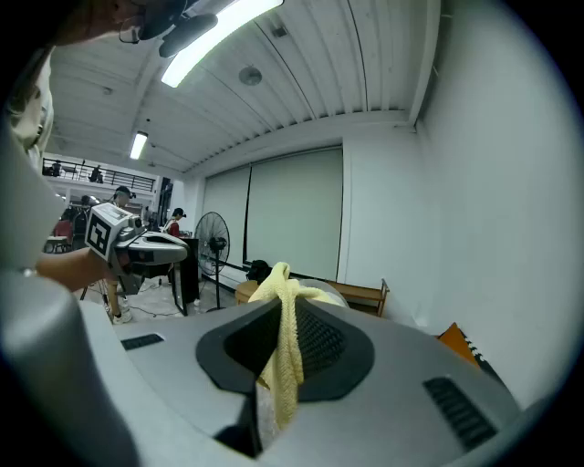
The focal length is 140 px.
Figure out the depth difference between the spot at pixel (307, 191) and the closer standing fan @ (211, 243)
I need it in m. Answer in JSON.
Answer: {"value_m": 0.51}
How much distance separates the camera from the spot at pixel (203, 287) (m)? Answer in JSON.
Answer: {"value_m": 2.45}
